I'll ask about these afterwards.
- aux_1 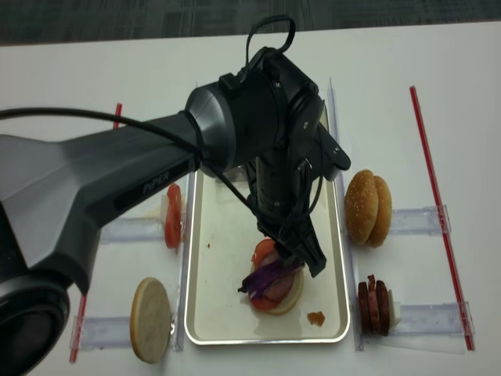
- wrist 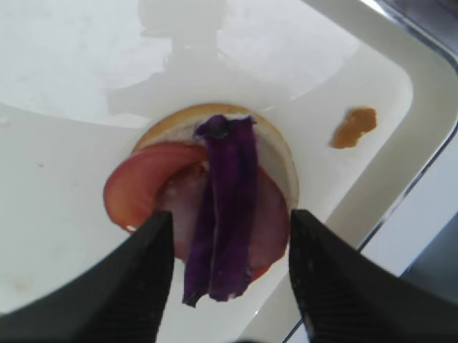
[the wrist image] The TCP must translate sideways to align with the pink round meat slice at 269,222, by 0.017 m right.
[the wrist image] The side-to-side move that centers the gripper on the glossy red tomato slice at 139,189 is 0.042 m left.
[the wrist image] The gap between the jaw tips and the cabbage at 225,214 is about 0.021 m.
